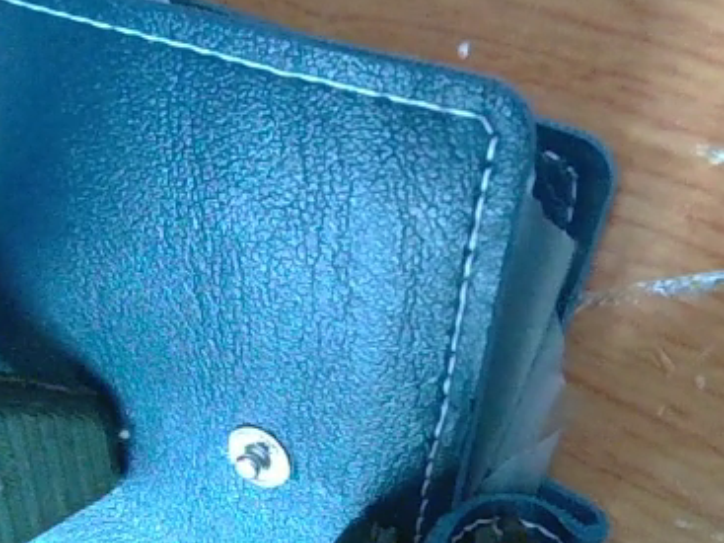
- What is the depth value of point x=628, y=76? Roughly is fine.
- Depth: 8 cm.
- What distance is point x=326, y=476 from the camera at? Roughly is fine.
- It's about 9 cm away.
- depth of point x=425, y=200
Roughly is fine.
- Roughly 8 cm from the viewpoint.
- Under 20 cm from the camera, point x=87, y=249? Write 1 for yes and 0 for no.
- 1
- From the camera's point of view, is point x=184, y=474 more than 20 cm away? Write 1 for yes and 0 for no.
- 0
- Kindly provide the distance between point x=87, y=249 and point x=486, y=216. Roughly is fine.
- About 5 cm.
